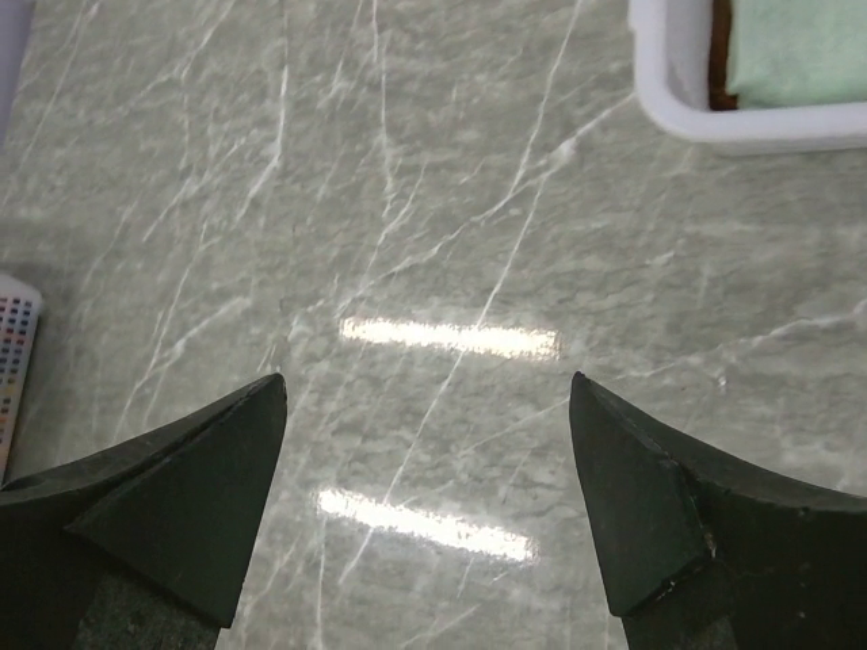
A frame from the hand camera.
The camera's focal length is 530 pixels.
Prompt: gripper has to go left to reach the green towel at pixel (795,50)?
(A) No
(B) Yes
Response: A

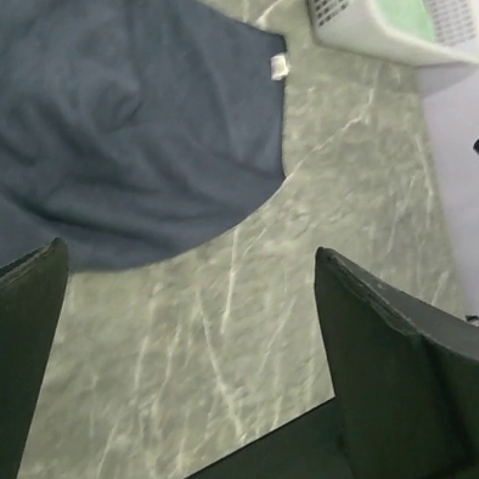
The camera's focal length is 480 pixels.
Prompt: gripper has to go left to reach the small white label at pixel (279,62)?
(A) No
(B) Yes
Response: A

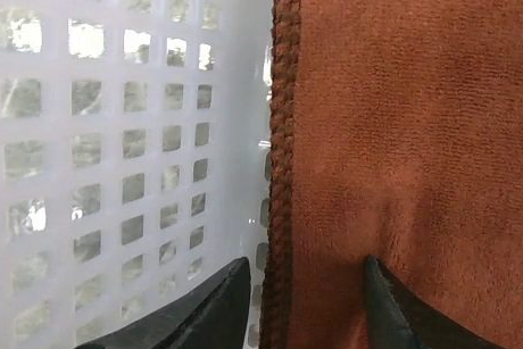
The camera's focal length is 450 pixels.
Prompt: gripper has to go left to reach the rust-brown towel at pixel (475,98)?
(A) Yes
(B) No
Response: B

